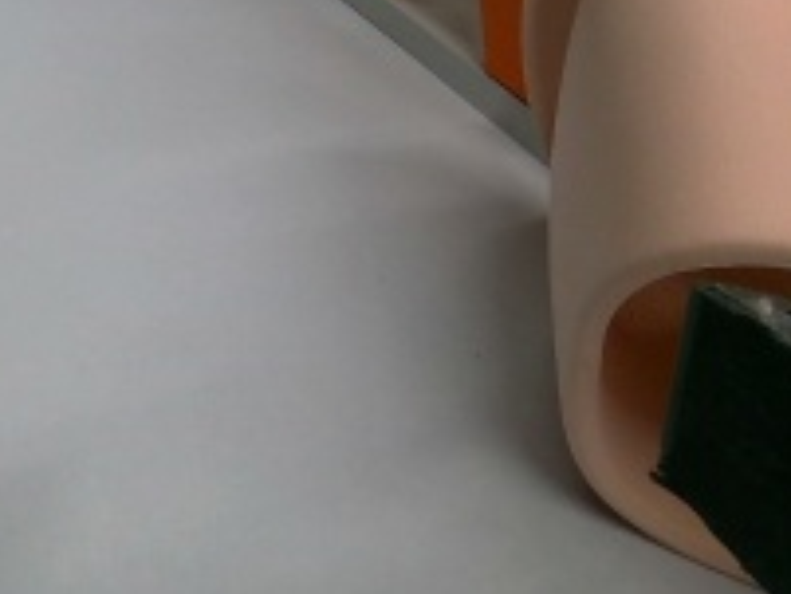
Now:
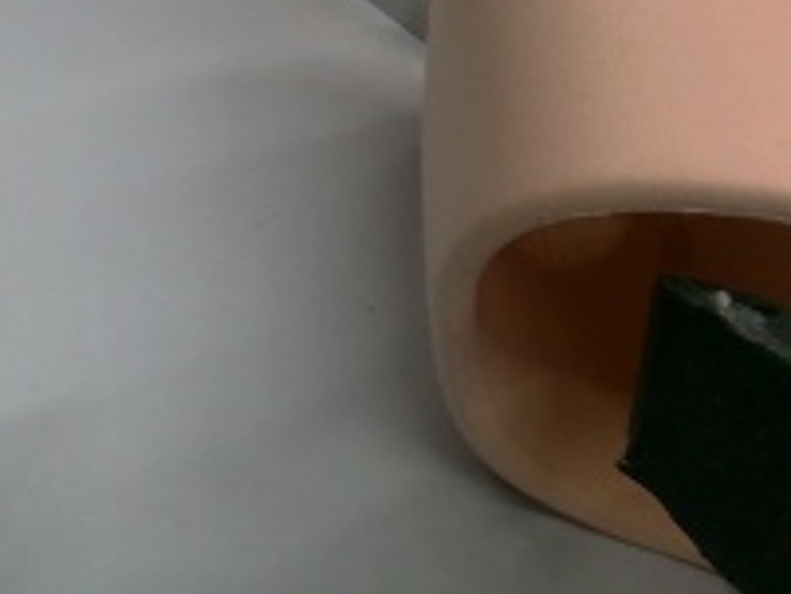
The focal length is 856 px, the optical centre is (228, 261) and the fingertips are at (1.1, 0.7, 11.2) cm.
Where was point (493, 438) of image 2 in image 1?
[600, 465]
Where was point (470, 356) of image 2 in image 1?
[595, 388]
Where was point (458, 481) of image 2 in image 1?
[559, 506]
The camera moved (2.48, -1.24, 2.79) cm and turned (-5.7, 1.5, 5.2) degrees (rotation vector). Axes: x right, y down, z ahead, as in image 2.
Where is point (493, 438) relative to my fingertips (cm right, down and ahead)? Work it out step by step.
Same point in image 1: (600, 465)
Lens distortion: small
Without the rotation = (600, 465) rotated by (5.7, -1.5, -5.2) degrees = (580, 343)
Disparity in y = 343 - 438 = -95 px
Pixels from centre = 343 - 261 = 82 px
Depth = (focal length * move down - pixels from centre * move ahead) / disparity = (856 * (-1.24) - 82 * 2.79) / (-95) = (-1061.44 - 228.78) / (-95) = -1290.22 / (-95) = 13.6 cm
Right of the camera = (x - centre x) * depth / focal length = (493 - 228) * 13.6 / 856 = 4.2 cm
Down from the camera = (y - centre y) * depth / focal length = (438 - 261) * 13.6 / 856 = 2.8 cm
Offset = (right, down, depth) - fingertips = (4.2, 2.8, 13.6) - (1.1, 0.7, 11.2) = (3.1, 2.1, 2.4) cm
Is that point where the fingertips would close? no
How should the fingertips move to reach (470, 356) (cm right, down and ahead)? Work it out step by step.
Same point in image 1: (595, 388)
Lens distortion: small
Without the rotation = (595, 388) rotated by (5.7, -1.5, -5.2) degrees = (572, 269)
Disparity in x = 572 - 470 = 102 px
Pixels from centre = 572 - 228 = 344 px
Depth = (focal length * move right - pixels from centre * move ahead) / disparity = (856 * 2.48 - 344 * 2.79) / 102 = (2122.88 - 959.76) / 102 = 1163.12 / 102 = 11.4 cm
Right of the camera = (x - centre x) * depth / focal length = (470 - 228) * 11.4 / 856 = 3.2 cm
Down from the camera = (y - centre y) * depth / focal length = (356 - 261) * 11.4 / 856 = 1.3 cm
Offset = (right, down, depth) - fingertips = (3.2, 1.3, 11.4) - (1.1, 0.7, 11.2) = (2.1, 0.6, 0.2) cm
Is that point where the fingertips would close? maybe
